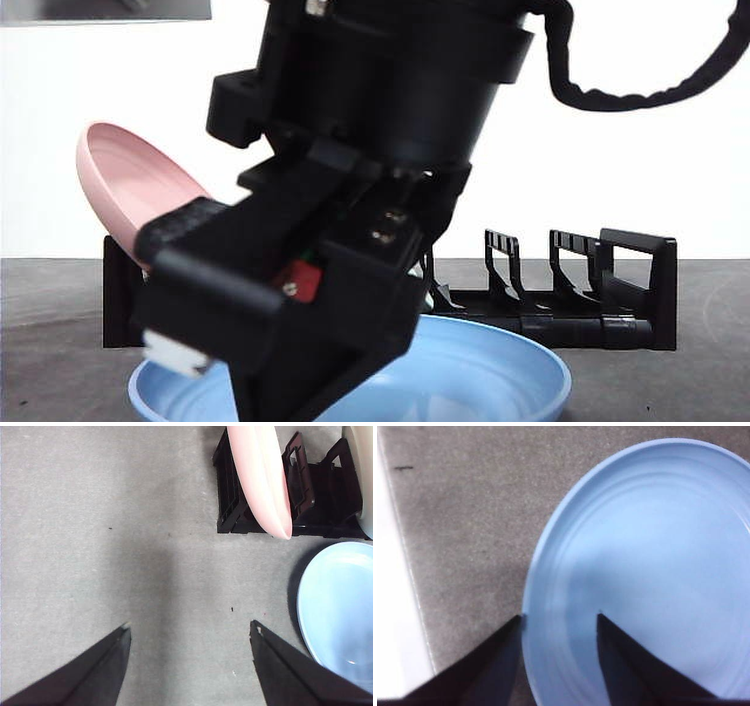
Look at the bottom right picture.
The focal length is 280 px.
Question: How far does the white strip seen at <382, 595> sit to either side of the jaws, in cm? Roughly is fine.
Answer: 9cm left.

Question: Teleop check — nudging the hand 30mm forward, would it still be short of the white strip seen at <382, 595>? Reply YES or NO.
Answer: NO.

